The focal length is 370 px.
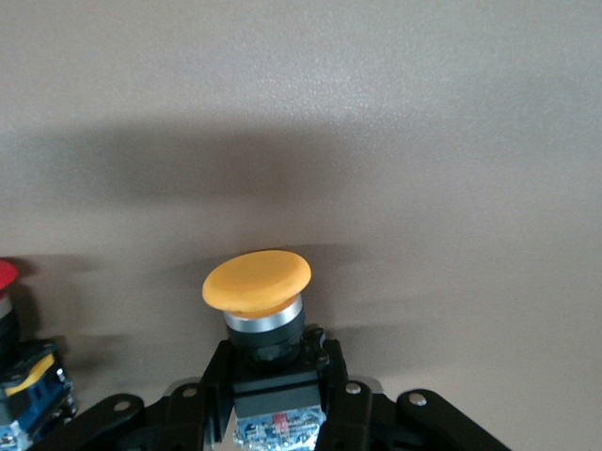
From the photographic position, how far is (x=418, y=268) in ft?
0.522

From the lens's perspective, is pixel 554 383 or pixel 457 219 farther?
pixel 554 383

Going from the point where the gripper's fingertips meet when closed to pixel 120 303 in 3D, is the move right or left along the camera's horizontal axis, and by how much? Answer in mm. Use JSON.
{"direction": "left", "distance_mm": 68}

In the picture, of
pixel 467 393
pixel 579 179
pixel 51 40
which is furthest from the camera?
pixel 467 393

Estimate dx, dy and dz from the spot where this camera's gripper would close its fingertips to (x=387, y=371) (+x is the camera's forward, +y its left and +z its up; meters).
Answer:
(0.009, -0.051, -0.009)

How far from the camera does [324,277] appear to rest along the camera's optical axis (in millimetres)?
158

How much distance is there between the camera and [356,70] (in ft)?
0.447

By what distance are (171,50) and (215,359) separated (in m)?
0.117

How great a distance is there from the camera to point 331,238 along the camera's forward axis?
0.153 meters

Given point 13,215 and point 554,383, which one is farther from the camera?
point 554,383

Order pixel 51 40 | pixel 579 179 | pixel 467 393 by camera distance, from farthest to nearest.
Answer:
pixel 467 393
pixel 579 179
pixel 51 40

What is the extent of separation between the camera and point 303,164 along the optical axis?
0.474ft

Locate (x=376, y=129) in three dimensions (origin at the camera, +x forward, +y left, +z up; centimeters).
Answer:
(14.2, -2.9, 3.8)

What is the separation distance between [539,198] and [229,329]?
0.140 meters

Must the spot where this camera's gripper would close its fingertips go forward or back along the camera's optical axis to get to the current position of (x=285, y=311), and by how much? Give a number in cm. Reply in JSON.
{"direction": "back", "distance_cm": 2.8}

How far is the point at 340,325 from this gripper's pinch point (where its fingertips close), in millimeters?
32

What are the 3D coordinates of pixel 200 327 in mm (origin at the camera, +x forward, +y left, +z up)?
(161, 45, -45)

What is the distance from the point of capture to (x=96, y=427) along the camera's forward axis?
0.321ft

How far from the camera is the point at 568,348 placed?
0.175 meters

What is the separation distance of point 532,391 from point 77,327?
8.57 inches

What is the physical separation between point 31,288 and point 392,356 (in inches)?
6.35

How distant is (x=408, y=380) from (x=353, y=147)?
114 mm

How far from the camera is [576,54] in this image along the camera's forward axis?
139 millimetres

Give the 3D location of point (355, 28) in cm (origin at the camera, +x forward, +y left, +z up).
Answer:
(13.2, -1.9, 7.3)

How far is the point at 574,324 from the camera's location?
0.562 feet

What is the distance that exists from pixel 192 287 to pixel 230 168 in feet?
0.178
